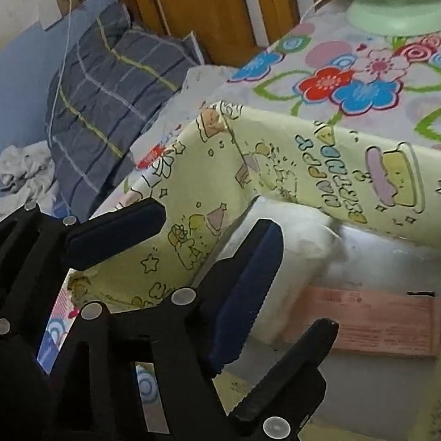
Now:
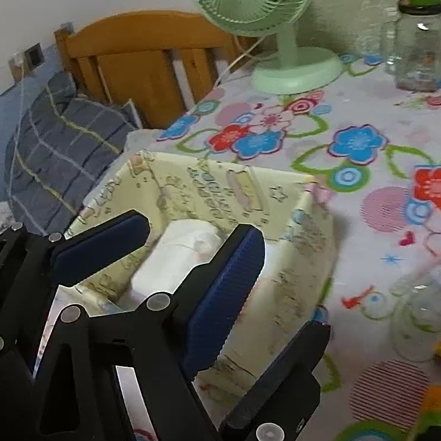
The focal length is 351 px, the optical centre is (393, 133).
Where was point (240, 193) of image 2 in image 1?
[382, 181]
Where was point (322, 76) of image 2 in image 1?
[438, 20]
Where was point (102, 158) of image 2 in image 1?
[156, 96]
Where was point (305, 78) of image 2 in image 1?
[417, 19]
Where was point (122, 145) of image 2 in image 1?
[180, 81]
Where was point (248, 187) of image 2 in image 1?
[400, 174]
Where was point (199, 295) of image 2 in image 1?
on the gripper
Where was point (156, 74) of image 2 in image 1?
[224, 4]
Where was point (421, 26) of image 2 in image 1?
out of view
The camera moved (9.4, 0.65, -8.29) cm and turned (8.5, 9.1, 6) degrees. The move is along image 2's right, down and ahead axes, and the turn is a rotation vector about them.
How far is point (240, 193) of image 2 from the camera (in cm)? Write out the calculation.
Same point in image 1: (382, 181)
Lens distortion: too large to triangulate
Depth ≈ 26.6 cm
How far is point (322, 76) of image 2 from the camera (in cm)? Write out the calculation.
Same point in image 1: (438, 20)
Lens distortion: too large to triangulate
Depth ≈ 58.3 cm
